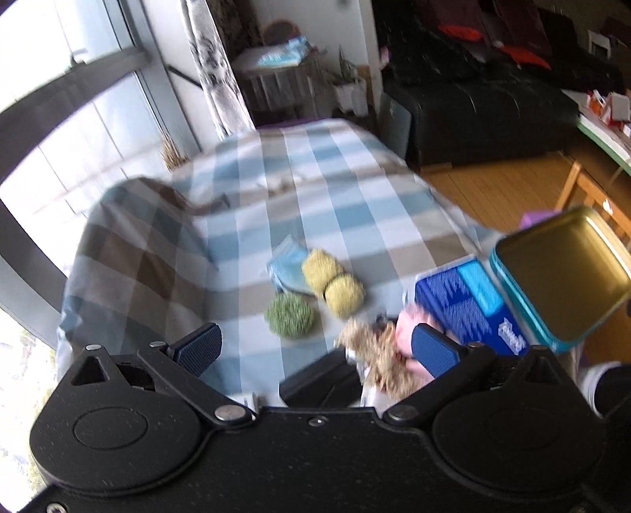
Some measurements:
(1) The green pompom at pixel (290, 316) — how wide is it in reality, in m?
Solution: 0.063 m.
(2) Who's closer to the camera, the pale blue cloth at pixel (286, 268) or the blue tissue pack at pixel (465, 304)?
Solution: The blue tissue pack.
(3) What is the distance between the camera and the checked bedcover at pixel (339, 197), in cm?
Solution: 55.2 cm.
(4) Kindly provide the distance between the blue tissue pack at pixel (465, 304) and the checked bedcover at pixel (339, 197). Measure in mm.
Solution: 323 mm.
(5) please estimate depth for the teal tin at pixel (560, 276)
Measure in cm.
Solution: 35.1 cm.
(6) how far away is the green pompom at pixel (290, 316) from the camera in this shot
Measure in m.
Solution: 0.364 m.
